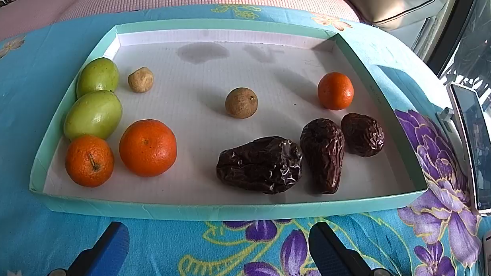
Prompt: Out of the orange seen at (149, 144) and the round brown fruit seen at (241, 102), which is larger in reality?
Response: orange

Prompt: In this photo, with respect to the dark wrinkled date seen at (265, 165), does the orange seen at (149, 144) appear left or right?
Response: left

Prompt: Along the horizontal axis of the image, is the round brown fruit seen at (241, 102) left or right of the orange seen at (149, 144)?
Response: right

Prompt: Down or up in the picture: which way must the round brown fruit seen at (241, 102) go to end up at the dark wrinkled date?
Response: down

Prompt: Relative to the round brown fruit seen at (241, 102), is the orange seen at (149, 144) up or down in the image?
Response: down

